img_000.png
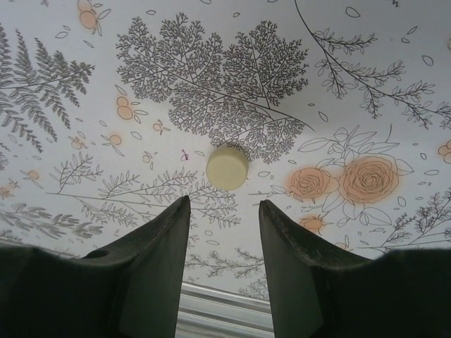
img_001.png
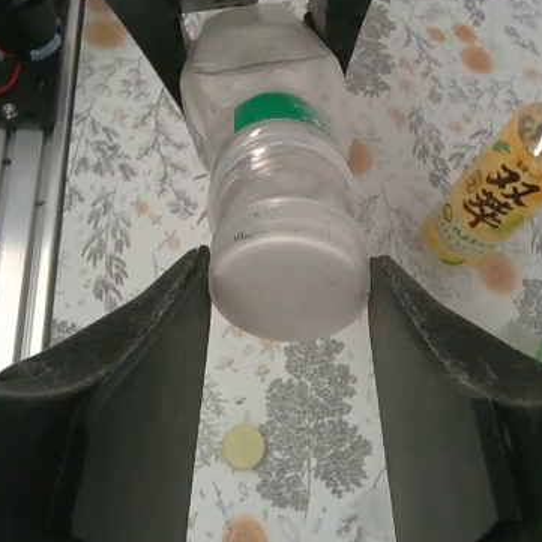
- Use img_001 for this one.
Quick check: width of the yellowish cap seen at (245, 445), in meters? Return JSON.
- {"answer_m": 0.03}
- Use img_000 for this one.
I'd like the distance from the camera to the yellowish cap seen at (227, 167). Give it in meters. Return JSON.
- {"answer_m": 0.19}
